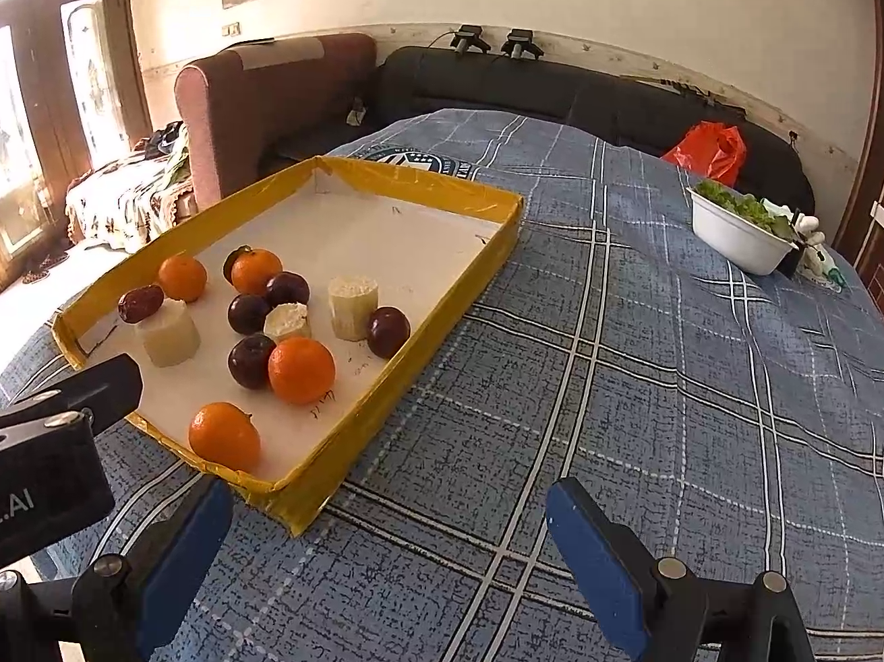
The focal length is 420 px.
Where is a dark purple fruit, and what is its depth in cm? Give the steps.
Position in the image: (246, 361)
Edge pixels: (244, 387), (255, 333)
Apparent span = sqrt((255 - 244)**2 + (387 - 333)**2) = 55 px
Real span ~ 3.0 cm
Distance from the camera = focal length * real span / apparent span = 420 * 3.0 / 55 = 22.9 cm
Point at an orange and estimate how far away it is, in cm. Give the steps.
Position in the image: (299, 364)
Edge pixels: (268, 370), (335, 370)
Apparent span = 335 - 268 = 67 px
Real span ~ 3.4 cm
Distance from the camera = focal length * real span / apparent span = 420 * 3.4 / 67 = 21.3 cm
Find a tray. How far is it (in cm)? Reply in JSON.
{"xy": [429, 237], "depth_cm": 34.6}
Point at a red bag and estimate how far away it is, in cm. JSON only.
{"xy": [711, 149], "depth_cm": 74.7}
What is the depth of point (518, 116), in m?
0.659
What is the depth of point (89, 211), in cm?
178.7
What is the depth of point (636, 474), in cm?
18.4
